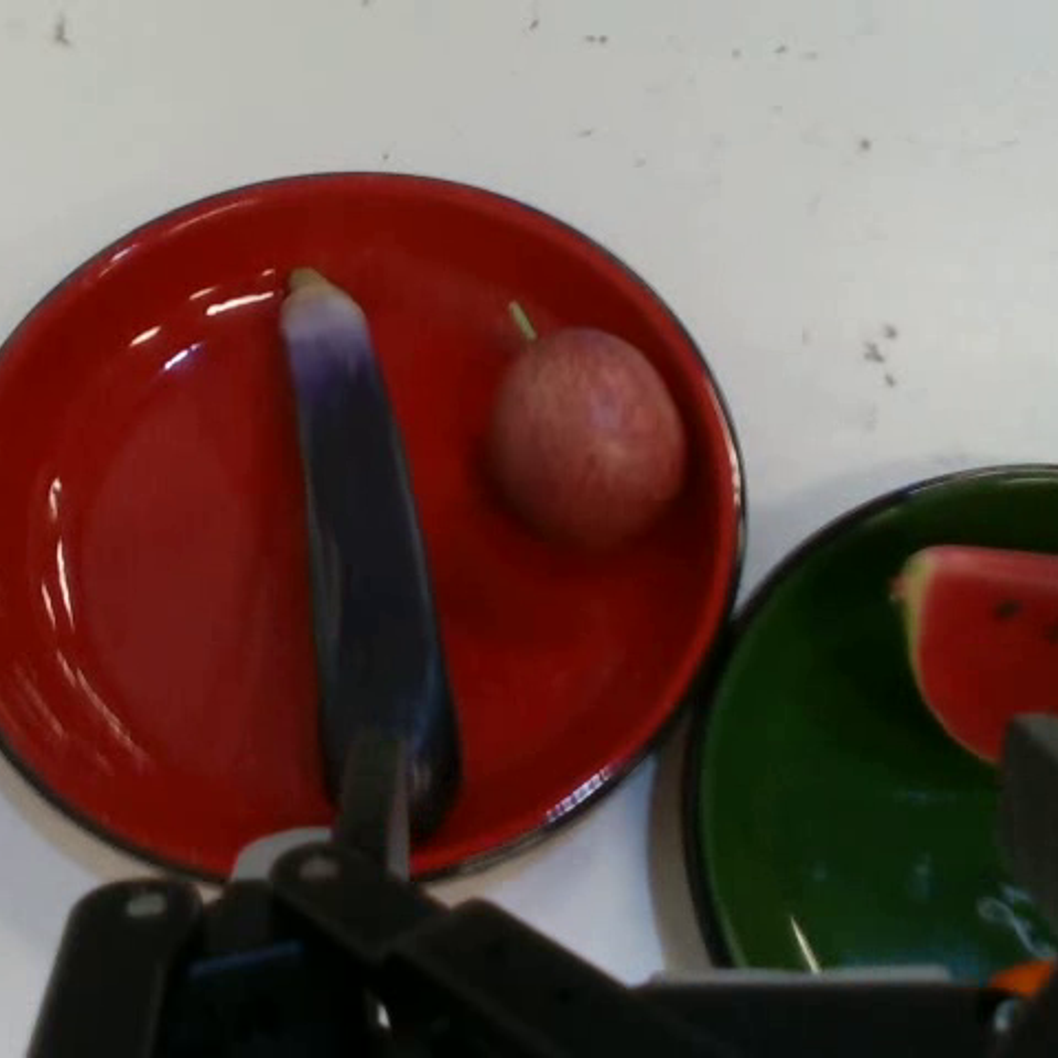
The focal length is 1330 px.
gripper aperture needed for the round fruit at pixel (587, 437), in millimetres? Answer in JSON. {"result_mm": 57}
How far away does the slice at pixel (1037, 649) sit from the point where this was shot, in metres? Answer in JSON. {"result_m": 0.338}
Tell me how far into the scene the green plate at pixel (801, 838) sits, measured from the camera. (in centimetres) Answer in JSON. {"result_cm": 37.6}
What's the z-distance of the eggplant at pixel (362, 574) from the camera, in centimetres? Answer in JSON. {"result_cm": 38.3}
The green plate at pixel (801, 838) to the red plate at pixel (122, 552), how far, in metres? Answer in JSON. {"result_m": 0.226}
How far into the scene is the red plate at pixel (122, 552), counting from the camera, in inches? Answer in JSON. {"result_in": 17.0}
